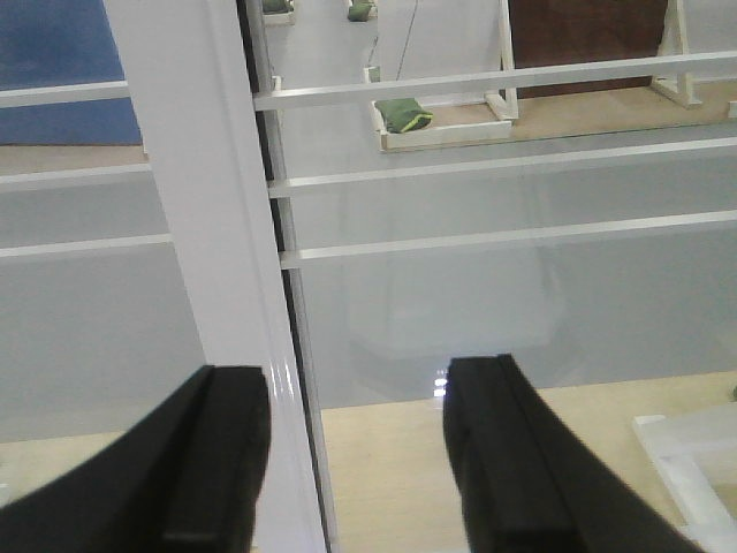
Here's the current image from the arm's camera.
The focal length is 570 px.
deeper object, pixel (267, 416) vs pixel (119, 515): pixel (267, 416)
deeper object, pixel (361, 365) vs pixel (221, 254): pixel (361, 365)
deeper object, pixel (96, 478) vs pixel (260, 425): pixel (260, 425)
